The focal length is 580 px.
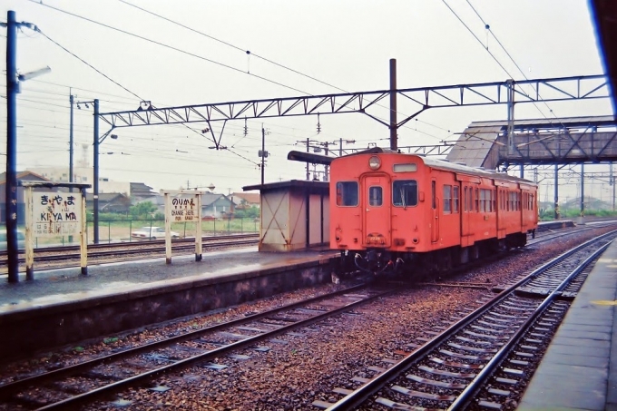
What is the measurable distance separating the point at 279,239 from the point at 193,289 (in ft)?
22.8

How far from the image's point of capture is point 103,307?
8.62 m

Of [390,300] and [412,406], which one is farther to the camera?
[390,300]

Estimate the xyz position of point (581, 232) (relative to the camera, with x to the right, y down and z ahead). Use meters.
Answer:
(18.33, 1.83, 38.69)

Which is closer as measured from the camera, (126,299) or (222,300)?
(126,299)

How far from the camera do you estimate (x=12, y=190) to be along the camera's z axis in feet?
34.0

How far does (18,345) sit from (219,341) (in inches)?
103

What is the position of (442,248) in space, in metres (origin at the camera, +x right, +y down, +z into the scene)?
(3.26, 1.04, 14.02)

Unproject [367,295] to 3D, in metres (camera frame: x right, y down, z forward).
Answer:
(1.28, 1.96, 12.55)

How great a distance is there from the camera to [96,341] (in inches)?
328

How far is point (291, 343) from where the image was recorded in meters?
8.17

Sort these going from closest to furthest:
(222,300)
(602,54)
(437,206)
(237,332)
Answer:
(602,54) < (237,332) < (222,300) < (437,206)

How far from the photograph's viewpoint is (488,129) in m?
37.4

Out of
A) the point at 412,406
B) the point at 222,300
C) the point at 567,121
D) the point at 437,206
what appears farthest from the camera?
the point at 567,121

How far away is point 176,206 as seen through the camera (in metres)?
13.4

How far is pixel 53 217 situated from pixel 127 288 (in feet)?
7.57

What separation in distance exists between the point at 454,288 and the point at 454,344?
5553 millimetres

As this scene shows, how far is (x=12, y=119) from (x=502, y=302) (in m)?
9.99

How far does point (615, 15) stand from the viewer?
9.86 ft

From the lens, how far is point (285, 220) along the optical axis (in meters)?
17.1

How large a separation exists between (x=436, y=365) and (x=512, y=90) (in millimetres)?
12642

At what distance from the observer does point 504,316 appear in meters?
10.2
